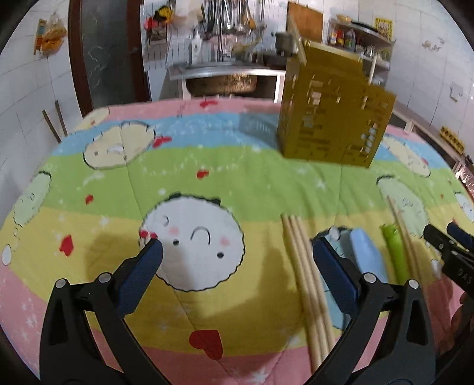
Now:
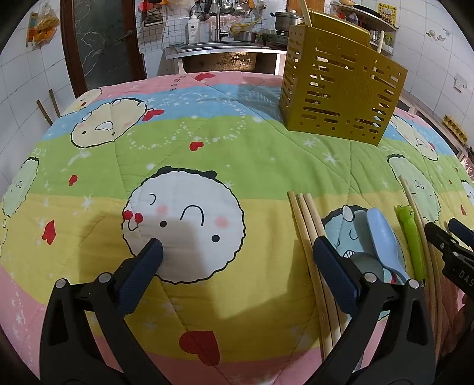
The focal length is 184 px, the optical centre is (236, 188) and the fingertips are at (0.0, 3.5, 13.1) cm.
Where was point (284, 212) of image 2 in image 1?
[277, 233]
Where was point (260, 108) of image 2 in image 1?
[259, 137]
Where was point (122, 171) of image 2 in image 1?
[136, 194]
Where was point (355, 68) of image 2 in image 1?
[345, 98]
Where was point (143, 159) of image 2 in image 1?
[155, 185]
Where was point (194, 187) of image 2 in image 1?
[201, 212]
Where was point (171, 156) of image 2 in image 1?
[180, 183]
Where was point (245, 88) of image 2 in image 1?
[245, 116]
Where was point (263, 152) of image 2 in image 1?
[260, 180]
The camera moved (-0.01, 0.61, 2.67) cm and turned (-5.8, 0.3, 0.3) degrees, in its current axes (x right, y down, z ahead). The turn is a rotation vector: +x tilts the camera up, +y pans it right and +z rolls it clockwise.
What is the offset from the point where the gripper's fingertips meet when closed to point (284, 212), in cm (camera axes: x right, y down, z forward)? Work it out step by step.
Match in image 1: (277, 233)
Lens distortion: small
Without the rotation = (277, 233) rotated by (5.8, -0.3, -0.3) degrees = (275, 213)
Disparity in x = 275 − 284 = -9 px, too small to triangulate
Depth by eye ≈ 13.3 cm
Right of the camera = (x − centre x) × depth / focal length = (284 − 236) × 13.3 / 184 = 3.5 cm
Down from the camera = (y − centre y) × depth / focal length = (212 − 188) × 13.3 / 184 = 1.7 cm
Offset = (right, down, depth) − fingertips = (3.5, 1.7, 13.3) − (0.0, 3.5, 13.1) = (3.5, -1.8, 0.2) cm
Between the fingers? maybe
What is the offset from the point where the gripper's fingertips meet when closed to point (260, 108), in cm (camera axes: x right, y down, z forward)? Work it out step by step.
Match in image 1: (259, 137)
Lens distortion: small
Without the rotation = (259, 137) rotated by (5.8, -0.3, -0.3) degrees = (258, 116)
Disparity in y = 116 − 108 = 8 px, too small to triangulate
Depth by eye ≈ 22.8 cm
Right of the camera ≈ 3.1 cm
Down from the camera ≈ -10.8 cm
Offset = (right, down, depth) − fingertips = (3.1, -10.8, 22.8) − (0.0, 3.5, 13.1) = (3.1, -14.3, 9.7) cm
Between the fingers? no
